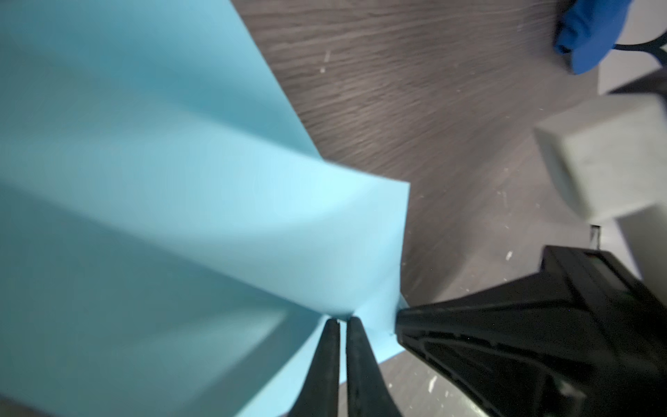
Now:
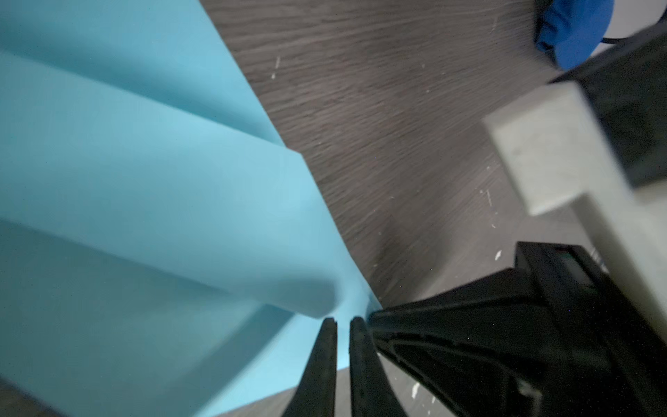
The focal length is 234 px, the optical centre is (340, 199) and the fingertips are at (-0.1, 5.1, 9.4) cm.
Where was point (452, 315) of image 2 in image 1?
[488, 315]
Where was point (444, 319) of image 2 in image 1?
[479, 319]
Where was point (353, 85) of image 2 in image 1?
[393, 82]
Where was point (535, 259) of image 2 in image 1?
[568, 263]
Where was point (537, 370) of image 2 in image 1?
[582, 372]
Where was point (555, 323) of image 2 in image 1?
[600, 328]
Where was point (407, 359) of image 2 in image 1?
[436, 357]
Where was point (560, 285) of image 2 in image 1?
[598, 290]
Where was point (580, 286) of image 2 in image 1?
[617, 292]
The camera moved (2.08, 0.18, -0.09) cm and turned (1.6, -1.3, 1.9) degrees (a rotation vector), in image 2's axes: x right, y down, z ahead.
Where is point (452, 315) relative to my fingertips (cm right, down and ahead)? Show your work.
Same point in image 1: (488, 315)
Lens distortion: small
Corrected for the turn = (488, 315) rotated by (-1.6, 1.3, -1.9) degrees = (502, 320)
Parallax in x = 502 - 452 = 50 px
Pixels from centre = 502 - 340 = 162 px
Depth = (focal length * move right - pixels from centre * move ahead) / parallax = (234 * 2.08 - 162 * (-0.09)) / 50 = (486.72 - (-14.58)) / 50 = 501.3 / 50 = 10.0 cm
Right of the camera: about 4.8 cm
Down from the camera: about 4.6 cm
From the fingertips = (right, down, depth) - fingertips = (4.8, 4.6, 10.0) - (-0.1, 5.1, 9.4) = (4.9, -0.5, 0.6) cm
If I closed now, would that point be between the fingertips? maybe
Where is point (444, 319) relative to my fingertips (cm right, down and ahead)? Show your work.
Same point in image 1: (479, 319)
Lens distortion: small
Corrected for the turn = (479, 319) rotated by (-1.6, 1.3, -1.9) degrees = (493, 324)
Parallax in x = 493 - 444 = 49 px
Pixels from centre = 493 - 340 = 153 px
Depth = (focal length * move right - pixels from centre * move ahead) / parallax = (234 * 2.08 - 153 * (-0.09)) / 49 = (486.72 - (-13.77)) / 49 = 500.49 / 49 = 10.2 cm
Right of the camera: about 4.5 cm
Down from the camera: about 4.9 cm
From the fingertips = (right, down, depth) - fingertips = (4.5, 4.9, 10.2) - (-0.1, 5.1, 9.4) = (4.6, -0.2, 0.8) cm
If I closed now, would that point be between the fingertips? maybe
